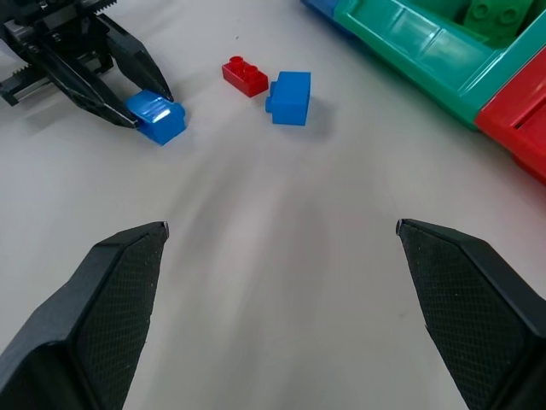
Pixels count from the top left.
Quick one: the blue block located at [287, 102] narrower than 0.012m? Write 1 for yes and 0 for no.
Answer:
0
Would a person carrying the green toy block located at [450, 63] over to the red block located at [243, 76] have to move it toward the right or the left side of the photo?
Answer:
left
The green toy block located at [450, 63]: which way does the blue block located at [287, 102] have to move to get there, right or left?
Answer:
right
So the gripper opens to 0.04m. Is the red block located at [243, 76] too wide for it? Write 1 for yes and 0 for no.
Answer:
0
